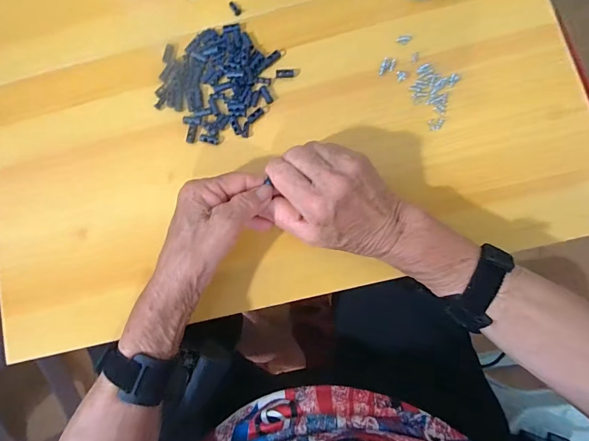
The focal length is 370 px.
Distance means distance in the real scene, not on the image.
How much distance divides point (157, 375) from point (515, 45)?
43.1cm

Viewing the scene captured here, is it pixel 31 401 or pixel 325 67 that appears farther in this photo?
pixel 31 401

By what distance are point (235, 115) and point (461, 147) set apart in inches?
8.57

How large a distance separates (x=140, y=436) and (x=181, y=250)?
14.2cm

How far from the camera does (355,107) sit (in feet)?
1.192

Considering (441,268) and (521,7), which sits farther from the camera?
(521,7)

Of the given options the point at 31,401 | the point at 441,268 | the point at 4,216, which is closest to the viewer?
the point at 441,268

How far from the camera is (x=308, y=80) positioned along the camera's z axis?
371 mm

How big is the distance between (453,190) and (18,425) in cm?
73.2

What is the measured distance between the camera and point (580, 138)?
13.83 inches

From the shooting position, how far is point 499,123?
35.9 centimetres

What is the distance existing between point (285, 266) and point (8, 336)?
277 mm

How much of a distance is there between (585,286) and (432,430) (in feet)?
2.111

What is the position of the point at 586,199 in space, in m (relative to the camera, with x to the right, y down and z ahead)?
(0.255, -0.019, 0.342)

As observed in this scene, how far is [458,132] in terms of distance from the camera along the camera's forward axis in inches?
14.08

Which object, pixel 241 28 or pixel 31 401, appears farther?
pixel 31 401

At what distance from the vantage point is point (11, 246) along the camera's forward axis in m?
0.355

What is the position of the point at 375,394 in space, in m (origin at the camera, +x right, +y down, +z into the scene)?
(0.072, 0.157, 0.339)

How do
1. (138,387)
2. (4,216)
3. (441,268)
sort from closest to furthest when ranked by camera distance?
(138,387), (441,268), (4,216)

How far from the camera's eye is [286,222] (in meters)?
0.313

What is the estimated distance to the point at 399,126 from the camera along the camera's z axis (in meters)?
0.357

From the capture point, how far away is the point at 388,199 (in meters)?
0.308

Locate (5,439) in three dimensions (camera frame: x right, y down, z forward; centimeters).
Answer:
(-46.0, 34.9, 56.0)
